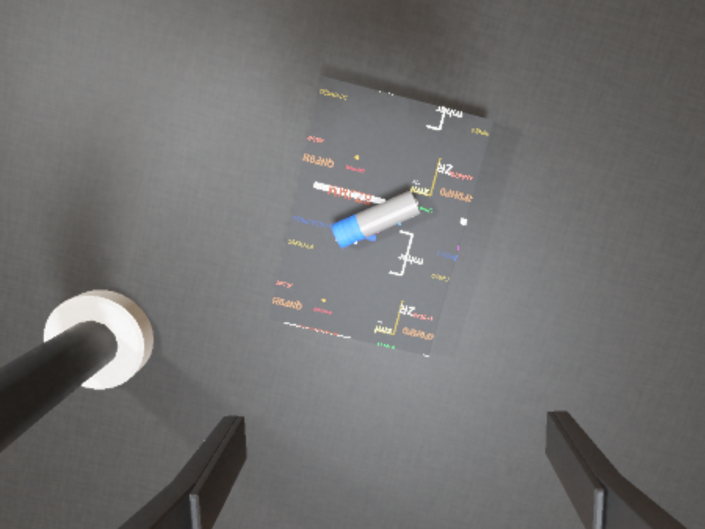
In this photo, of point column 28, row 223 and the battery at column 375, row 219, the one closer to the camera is the battery at column 375, row 219.
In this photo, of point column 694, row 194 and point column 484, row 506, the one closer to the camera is point column 694, row 194.
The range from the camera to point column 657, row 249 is 400 millimeters.
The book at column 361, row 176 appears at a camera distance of 375 millimeters.
